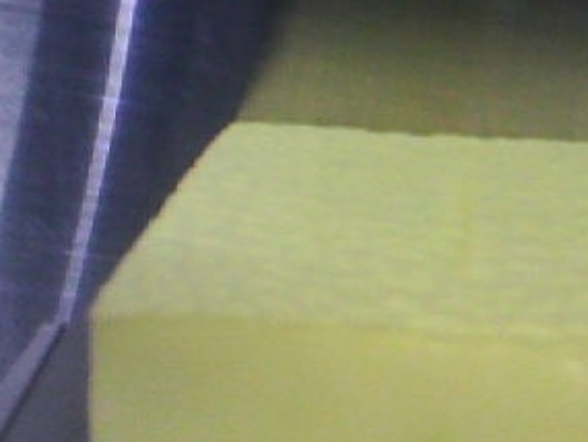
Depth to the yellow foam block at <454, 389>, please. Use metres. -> 0.071 m
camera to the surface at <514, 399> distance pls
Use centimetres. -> 7.1 cm
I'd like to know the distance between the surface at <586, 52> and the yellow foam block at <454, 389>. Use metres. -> 0.074 m
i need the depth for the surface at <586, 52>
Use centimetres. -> 13.1 cm
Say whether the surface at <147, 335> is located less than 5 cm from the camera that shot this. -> no
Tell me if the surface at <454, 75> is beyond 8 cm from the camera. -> yes
